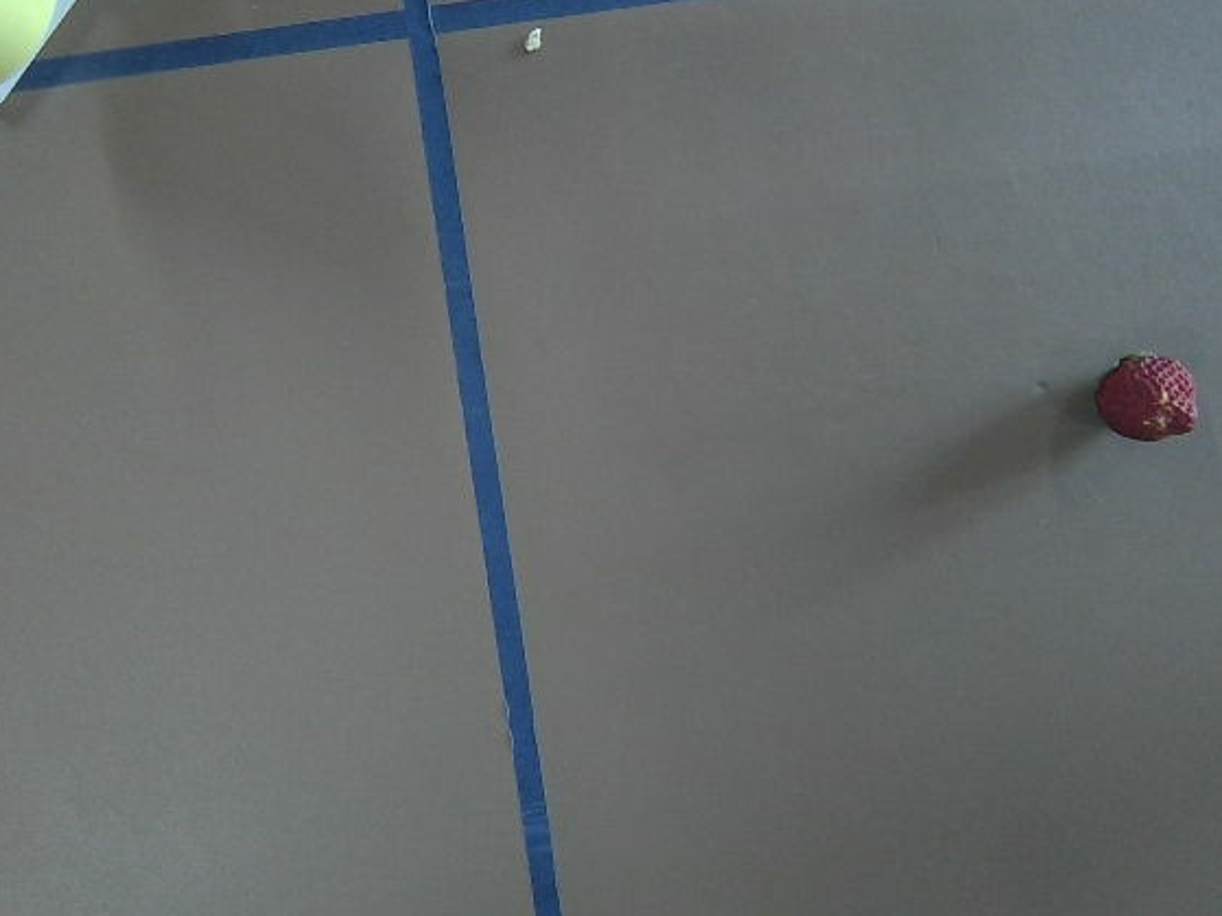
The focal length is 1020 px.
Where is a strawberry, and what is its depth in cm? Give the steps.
Position in the image: (1146, 403)
Endpoints: (1146, 355), (1146, 440)
Apparent size = 440 - 355 = 85 px
True size ≈ 3.0 cm
Depth = focal length · true size / apparent size = 1020 · 3.0 / 85 = 36.0 cm
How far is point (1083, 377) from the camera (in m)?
0.371
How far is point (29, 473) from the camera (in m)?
0.370
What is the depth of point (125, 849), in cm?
38.2
